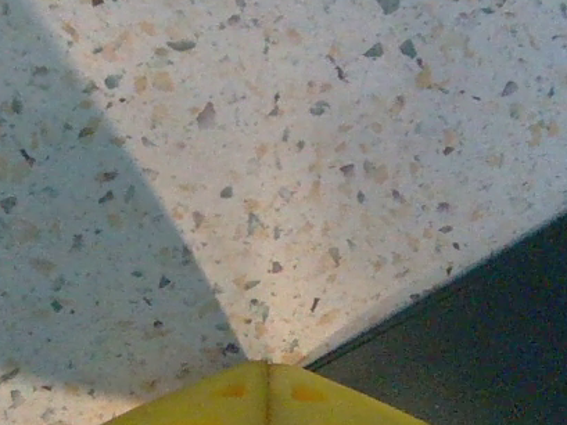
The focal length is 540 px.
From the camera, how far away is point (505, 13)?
0.335 ft

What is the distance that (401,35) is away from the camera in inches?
3.78

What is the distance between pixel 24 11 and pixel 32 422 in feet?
0.209

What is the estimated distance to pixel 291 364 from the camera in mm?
97

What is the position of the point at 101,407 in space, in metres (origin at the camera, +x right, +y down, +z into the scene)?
(-0.030, 0.032, 0.087)

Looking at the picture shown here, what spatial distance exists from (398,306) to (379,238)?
0.014 m

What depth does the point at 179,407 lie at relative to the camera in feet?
0.245

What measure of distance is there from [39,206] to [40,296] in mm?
14

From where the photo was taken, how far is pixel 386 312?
101mm

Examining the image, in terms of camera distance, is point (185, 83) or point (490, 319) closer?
point (185, 83)

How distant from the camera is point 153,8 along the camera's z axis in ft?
0.271

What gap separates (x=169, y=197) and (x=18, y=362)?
0.035 meters

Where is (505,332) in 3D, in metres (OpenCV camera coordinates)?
(0.044, 0.024, 0.109)

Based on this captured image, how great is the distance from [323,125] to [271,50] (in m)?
0.016

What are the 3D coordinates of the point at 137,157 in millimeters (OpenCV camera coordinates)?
(-23, -9, 85)

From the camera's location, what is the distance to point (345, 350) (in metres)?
0.099

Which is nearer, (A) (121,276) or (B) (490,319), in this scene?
(A) (121,276)

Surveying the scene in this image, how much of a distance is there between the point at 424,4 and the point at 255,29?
0.105ft

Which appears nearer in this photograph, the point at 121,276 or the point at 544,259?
the point at 121,276

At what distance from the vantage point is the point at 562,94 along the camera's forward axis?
0.354 ft

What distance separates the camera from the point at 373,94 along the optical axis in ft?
0.314
